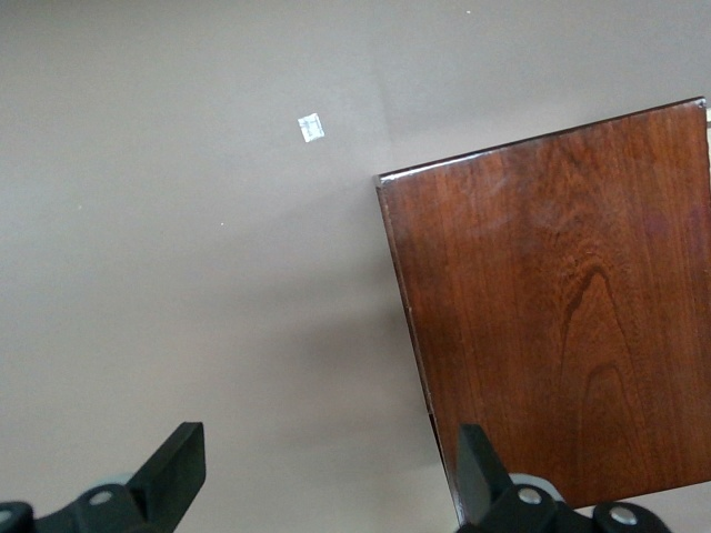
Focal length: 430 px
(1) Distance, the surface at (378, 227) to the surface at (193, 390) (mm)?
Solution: About 334 mm, straight-line.
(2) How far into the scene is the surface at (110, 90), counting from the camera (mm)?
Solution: Depth: 505 mm.
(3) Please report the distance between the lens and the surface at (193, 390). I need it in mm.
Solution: Around 586 mm.
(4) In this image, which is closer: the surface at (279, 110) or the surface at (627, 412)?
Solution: The surface at (627, 412) is closer.
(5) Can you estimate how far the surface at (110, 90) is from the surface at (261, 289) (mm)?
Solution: Around 296 mm.
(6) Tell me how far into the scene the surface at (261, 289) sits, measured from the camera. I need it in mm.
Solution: Roughly 557 mm.
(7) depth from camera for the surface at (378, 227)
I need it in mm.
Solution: Maybe 542 mm.
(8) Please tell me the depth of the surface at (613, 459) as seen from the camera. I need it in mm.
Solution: Close to 382 mm.
